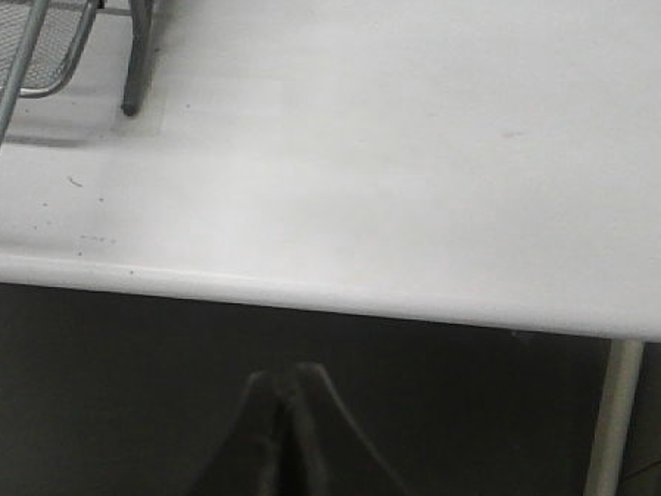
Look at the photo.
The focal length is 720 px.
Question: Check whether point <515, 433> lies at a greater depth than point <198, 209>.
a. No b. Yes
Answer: b

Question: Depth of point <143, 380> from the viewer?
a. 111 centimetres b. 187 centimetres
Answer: a

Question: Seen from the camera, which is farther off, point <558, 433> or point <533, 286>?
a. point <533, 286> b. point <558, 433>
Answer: b

